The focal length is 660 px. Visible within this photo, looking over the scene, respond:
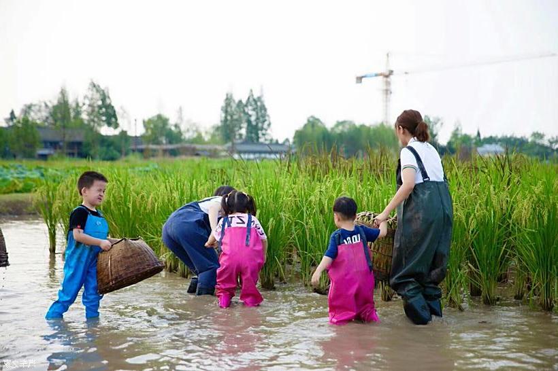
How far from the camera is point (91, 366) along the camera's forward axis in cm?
417

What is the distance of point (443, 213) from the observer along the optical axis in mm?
5043

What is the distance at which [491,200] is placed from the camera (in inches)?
236

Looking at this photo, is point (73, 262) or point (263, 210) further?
point (263, 210)

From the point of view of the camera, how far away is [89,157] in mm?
11758

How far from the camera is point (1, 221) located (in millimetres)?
14781

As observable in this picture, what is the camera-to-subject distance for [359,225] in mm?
5160

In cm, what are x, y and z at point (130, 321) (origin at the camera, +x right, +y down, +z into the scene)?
(-123, 113, 545)

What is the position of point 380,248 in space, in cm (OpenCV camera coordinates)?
(85, 52, 547)

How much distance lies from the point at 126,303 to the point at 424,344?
2.94 meters

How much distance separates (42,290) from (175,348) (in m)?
2.92

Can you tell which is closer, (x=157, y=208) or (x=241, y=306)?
(x=241, y=306)

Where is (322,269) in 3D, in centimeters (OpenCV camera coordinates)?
(33, 64, 500)

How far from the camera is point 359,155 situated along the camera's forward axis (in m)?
10.0

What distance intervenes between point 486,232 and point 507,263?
43cm

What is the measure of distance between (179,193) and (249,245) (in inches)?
106

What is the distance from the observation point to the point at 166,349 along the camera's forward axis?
181 inches

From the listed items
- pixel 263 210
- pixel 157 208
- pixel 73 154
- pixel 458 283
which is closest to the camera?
pixel 458 283

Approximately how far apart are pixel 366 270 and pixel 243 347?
1.16 metres

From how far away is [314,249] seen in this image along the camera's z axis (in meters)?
6.80

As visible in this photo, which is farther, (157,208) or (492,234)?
(157,208)

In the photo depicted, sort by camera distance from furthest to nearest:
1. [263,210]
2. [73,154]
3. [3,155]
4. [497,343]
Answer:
[73,154] → [3,155] → [263,210] → [497,343]

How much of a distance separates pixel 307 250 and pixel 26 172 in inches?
897
